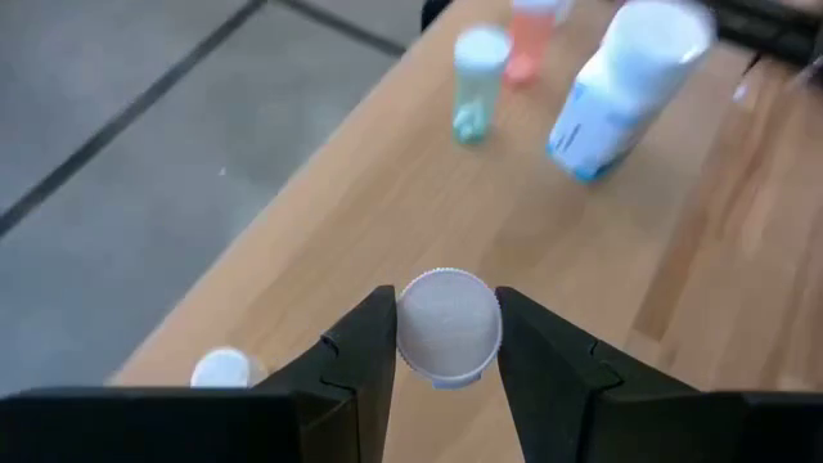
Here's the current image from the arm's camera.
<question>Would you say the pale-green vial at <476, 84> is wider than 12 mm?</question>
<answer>Yep</answer>
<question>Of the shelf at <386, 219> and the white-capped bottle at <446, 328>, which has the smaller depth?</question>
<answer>The white-capped bottle</answer>
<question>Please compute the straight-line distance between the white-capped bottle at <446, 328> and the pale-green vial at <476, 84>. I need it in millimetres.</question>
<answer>156 mm</answer>
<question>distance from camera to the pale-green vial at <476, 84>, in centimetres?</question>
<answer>21.4 cm</answer>
